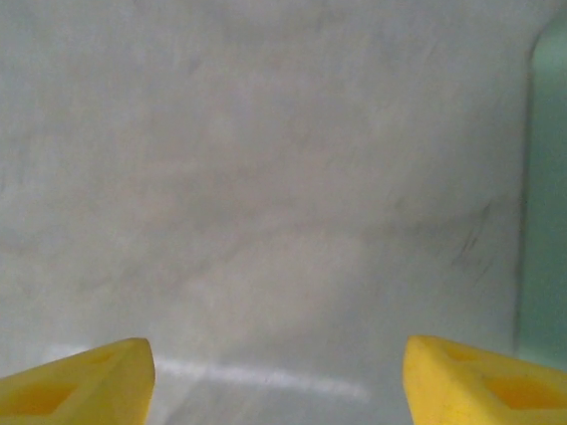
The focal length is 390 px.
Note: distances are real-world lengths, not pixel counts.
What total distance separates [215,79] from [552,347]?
9.76 inches

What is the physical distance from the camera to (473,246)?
10.04 inches

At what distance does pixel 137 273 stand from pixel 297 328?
0.099 metres

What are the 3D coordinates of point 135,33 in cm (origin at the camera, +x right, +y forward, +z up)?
(-7.1, 18.4, 8.6)

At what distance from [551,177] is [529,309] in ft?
0.294

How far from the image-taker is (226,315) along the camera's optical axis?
22.3 centimetres

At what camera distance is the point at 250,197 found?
0.699ft

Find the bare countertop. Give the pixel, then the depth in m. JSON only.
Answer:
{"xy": [260, 168], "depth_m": 0.212}

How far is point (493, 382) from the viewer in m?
0.071

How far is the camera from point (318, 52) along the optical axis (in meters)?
0.207

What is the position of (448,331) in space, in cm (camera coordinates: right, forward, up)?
(11.1, 26.4, -8.0)

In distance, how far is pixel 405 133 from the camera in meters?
0.228

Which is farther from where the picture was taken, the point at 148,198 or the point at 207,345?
the point at 207,345

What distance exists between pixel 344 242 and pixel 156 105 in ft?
0.420

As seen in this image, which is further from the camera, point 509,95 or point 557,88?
point 509,95

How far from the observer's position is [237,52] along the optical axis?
19.7cm

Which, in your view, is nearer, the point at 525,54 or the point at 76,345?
the point at 76,345

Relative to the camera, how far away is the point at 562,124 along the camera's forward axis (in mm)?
211
